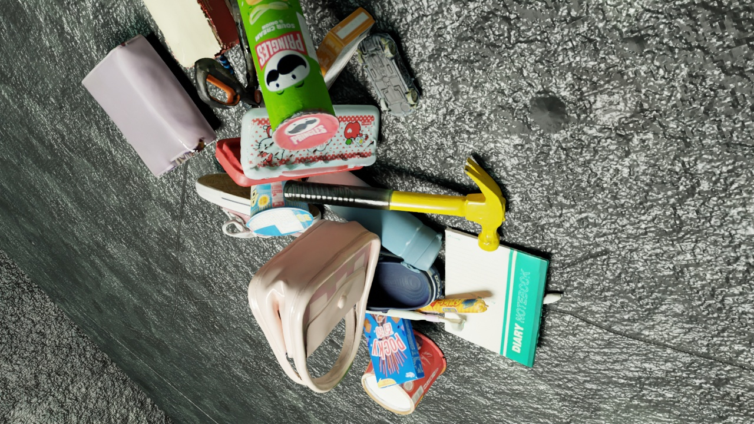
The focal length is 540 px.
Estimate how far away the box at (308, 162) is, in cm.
66.7
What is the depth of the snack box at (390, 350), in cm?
91.4
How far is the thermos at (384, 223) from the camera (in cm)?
79.3
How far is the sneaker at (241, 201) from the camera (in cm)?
92.9
